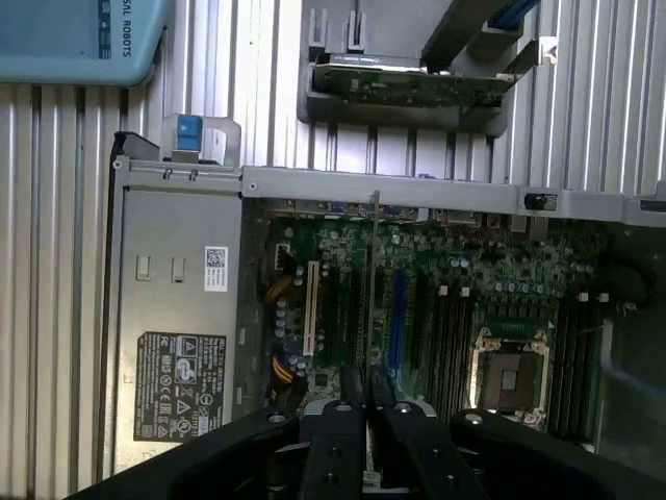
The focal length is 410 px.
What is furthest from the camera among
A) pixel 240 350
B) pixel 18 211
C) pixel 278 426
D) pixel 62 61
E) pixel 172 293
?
pixel 18 211

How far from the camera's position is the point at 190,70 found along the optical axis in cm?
38.9

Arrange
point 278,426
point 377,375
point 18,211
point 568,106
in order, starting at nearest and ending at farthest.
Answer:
point 278,426 < point 377,375 < point 18,211 < point 568,106

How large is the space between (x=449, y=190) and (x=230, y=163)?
0.133 metres

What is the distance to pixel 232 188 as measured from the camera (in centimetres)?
22.8

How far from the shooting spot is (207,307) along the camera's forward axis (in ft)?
0.769

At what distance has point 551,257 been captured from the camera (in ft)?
1.285

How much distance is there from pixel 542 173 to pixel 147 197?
37.0cm

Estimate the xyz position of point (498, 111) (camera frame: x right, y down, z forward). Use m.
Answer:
(0.152, -0.130, 0.370)

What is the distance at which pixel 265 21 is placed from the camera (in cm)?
39.2

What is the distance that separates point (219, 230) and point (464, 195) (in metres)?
0.141

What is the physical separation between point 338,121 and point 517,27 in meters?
0.178

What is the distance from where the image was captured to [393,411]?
0.355 ft

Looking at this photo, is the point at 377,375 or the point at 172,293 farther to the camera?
the point at 172,293

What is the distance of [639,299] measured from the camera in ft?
1.176

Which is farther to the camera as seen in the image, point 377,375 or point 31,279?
point 31,279

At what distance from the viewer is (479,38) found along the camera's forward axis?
1.208 feet

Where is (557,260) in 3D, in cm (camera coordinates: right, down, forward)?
(21.7, 0.6, 39.3)

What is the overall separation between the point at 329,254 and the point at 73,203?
248mm

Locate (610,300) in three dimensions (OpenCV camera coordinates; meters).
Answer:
(0.266, 0.044, 0.388)

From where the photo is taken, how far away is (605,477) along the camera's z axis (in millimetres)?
76

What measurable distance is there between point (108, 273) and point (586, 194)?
279 mm
